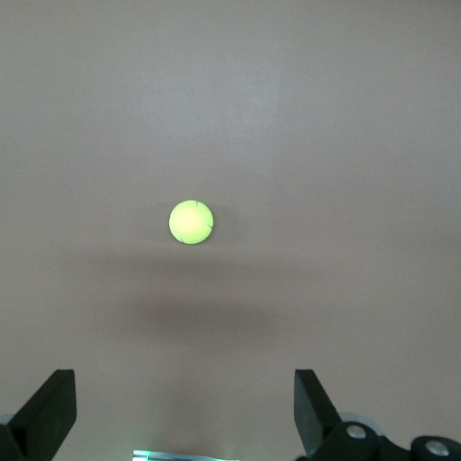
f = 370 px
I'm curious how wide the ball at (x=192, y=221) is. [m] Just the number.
0.068
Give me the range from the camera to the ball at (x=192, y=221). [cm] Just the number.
55.9
